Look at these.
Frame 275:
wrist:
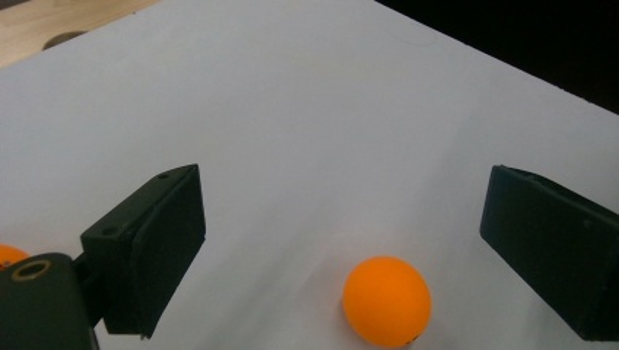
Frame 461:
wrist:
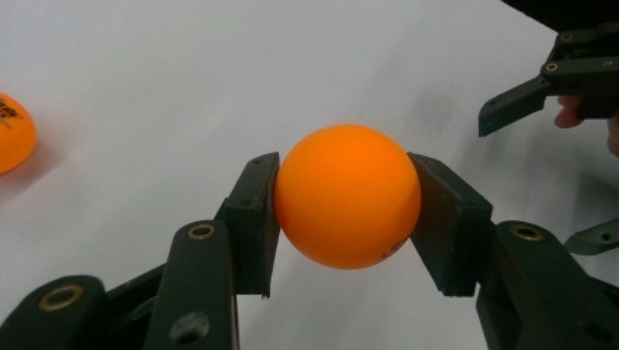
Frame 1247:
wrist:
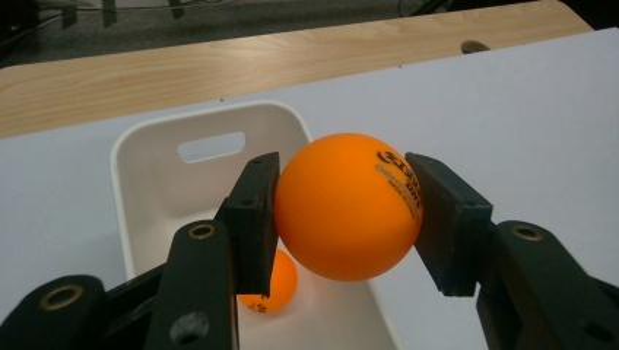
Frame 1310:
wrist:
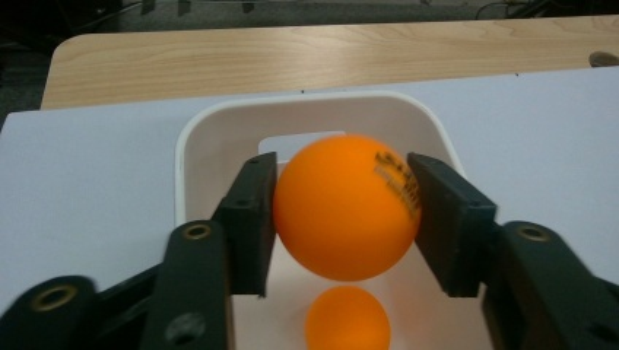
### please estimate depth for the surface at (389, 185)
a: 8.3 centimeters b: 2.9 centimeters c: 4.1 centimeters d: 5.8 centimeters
a

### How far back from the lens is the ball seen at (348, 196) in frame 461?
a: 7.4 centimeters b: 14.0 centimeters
a

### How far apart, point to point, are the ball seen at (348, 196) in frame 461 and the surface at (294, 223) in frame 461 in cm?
1.7 centimeters

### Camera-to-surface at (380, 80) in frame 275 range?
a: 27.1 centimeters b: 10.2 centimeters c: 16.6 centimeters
a

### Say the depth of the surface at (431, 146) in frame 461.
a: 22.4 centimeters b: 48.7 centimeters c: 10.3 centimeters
a

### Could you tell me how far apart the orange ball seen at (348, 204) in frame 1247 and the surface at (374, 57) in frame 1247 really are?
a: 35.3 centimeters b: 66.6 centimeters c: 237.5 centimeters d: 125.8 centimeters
a

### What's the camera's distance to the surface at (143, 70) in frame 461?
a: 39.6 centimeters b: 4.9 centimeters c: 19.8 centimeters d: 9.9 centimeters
c

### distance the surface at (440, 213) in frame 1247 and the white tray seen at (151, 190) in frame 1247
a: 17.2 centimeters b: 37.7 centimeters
a

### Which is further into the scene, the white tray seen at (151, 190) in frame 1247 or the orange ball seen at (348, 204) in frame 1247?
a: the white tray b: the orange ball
a

